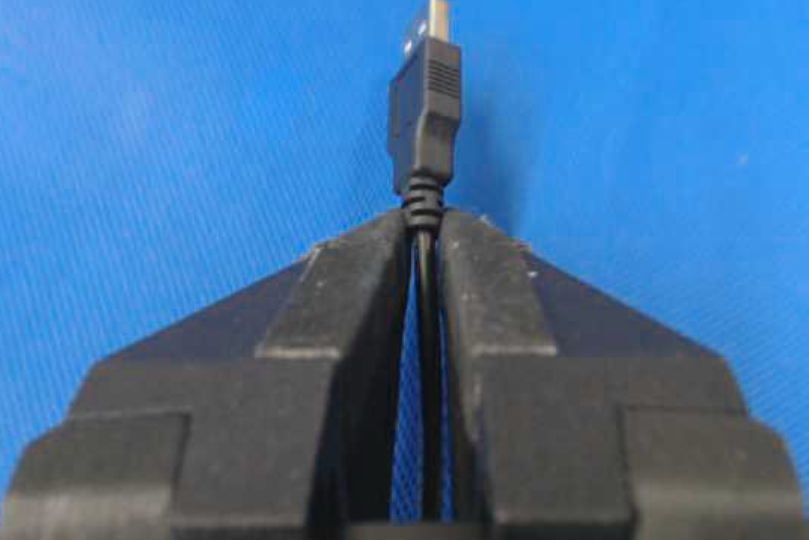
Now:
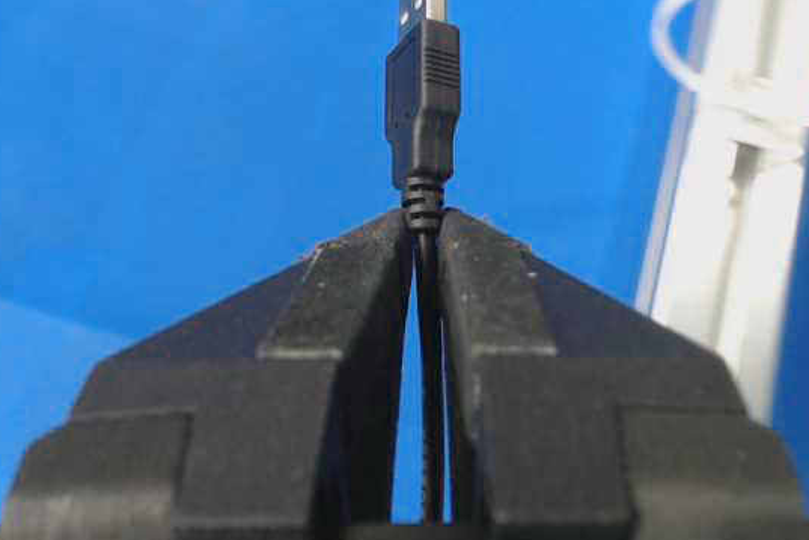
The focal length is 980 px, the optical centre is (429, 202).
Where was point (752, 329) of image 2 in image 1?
out of view
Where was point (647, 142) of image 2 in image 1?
out of view
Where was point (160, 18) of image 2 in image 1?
[53, 151]
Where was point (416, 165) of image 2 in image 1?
moved
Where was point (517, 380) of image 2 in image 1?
on the gripper
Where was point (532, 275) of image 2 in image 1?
on the gripper
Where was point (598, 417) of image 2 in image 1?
on the gripper
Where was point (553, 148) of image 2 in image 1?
hidden
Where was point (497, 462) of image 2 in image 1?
on the gripper
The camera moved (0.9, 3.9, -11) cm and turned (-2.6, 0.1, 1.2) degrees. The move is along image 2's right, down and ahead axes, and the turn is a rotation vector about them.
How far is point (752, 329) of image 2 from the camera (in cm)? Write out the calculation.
Same point in image 1: out of view, so can't triangulate
Depth ≈ 23.4 cm
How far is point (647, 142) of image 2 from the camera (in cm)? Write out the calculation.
Same point in image 1: out of view, so can't triangulate
Depth ≈ 28.3 cm
